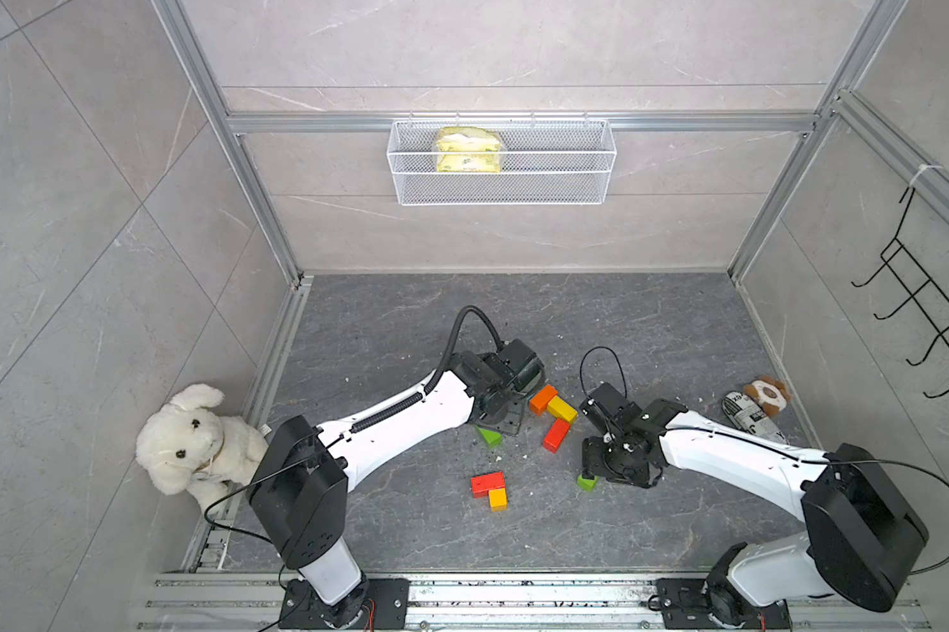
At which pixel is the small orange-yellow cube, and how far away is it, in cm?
(498, 499), 83.6 cm
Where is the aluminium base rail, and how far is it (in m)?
(203, 622), 0.736 m
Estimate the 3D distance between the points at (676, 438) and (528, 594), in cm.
39.6
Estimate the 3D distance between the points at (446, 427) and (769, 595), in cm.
46.9
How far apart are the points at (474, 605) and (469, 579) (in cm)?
3.8
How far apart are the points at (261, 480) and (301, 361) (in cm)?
62.5
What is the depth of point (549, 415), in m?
0.968
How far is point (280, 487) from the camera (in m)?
0.474
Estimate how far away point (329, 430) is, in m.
0.472
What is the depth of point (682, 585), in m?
0.766
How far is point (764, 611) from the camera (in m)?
0.741
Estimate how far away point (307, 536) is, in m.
0.440
